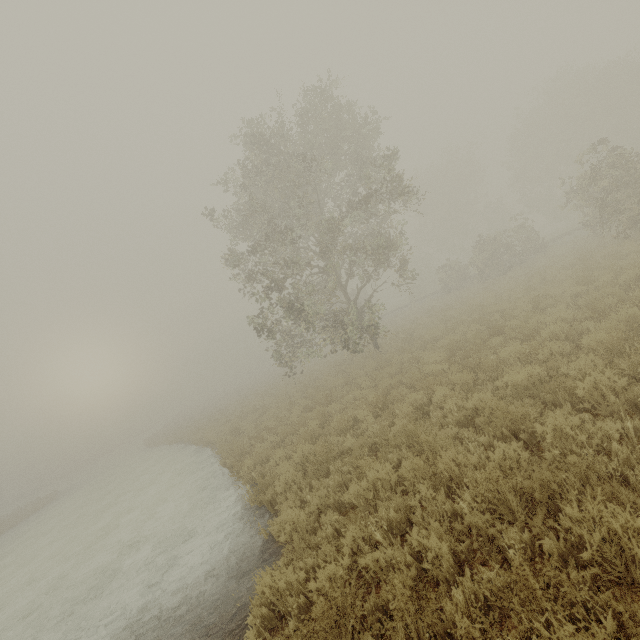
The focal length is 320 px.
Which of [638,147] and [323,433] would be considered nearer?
[323,433]

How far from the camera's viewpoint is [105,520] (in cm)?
1516

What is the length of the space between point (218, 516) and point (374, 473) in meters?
5.53

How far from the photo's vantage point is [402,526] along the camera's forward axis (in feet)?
15.2

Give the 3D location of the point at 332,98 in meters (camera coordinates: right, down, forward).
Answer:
(0.61, -10.79, 15.59)

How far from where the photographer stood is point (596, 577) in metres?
2.96

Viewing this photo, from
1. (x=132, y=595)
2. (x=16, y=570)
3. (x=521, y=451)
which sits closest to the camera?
(x=521, y=451)

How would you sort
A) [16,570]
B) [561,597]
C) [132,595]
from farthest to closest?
1. [16,570]
2. [132,595]
3. [561,597]

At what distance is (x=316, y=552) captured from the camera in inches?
181

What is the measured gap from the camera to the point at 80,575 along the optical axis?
32.5ft

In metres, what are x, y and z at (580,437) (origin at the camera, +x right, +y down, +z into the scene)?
(3.36, 1.52, 4.13)

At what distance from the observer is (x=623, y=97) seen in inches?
1025

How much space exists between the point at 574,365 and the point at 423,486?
363cm

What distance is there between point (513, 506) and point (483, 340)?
750cm

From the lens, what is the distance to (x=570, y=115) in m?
30.7

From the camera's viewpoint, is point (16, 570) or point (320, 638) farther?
point (16, 570)

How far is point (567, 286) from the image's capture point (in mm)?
11875

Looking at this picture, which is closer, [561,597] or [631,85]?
[561,597]

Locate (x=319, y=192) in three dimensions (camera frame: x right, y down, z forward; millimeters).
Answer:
(-28, -7097, 17812)

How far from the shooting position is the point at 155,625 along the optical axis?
5555mm
